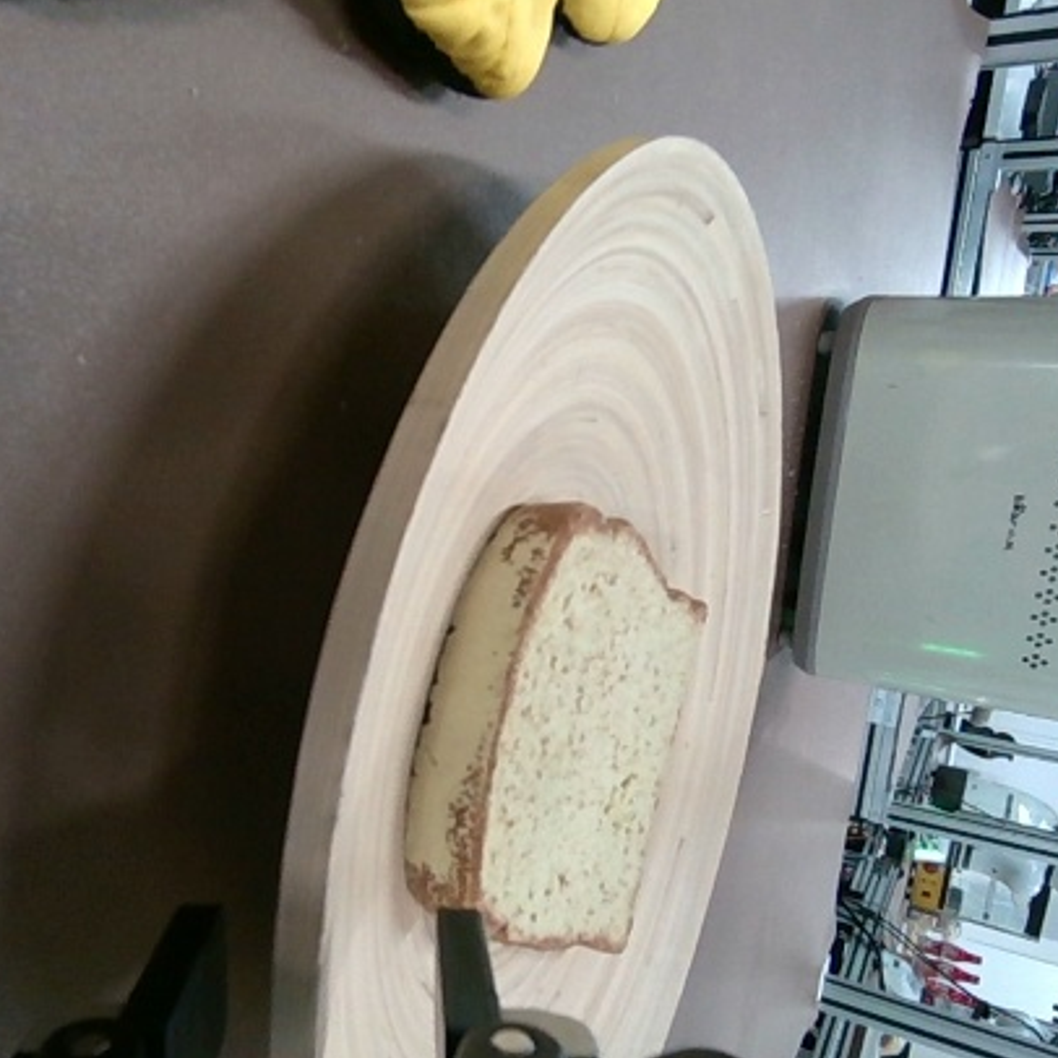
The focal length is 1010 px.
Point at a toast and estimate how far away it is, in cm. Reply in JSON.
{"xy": [577, 743], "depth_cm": 25.3}
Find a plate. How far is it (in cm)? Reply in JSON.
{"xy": [592, 376], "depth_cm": 25.1}
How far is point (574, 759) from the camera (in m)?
0.253
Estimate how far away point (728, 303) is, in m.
0.289
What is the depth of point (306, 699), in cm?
21.2
